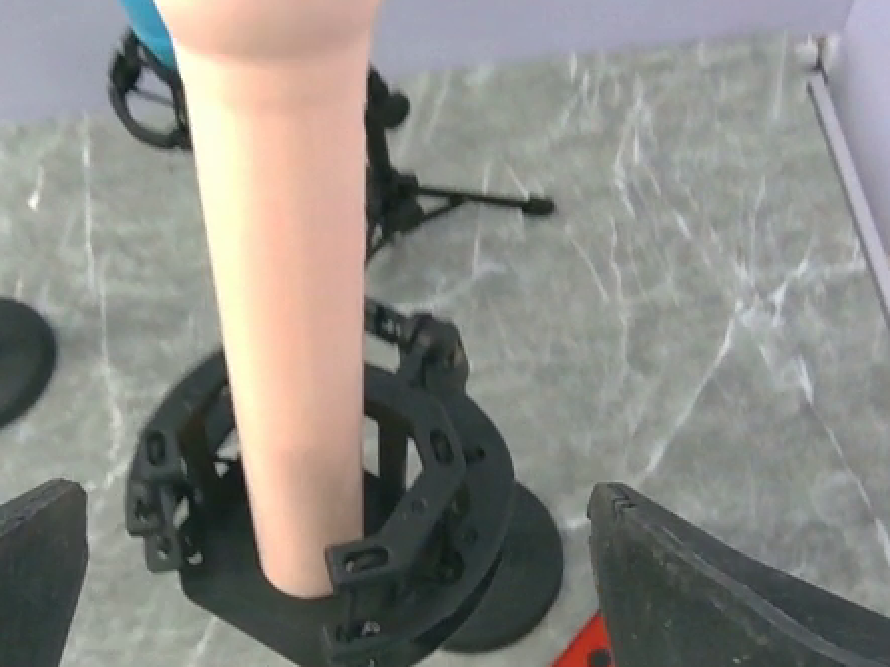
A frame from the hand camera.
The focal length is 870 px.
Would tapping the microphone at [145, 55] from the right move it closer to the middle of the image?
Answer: no
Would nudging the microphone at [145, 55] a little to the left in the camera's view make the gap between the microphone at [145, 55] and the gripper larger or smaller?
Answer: larger
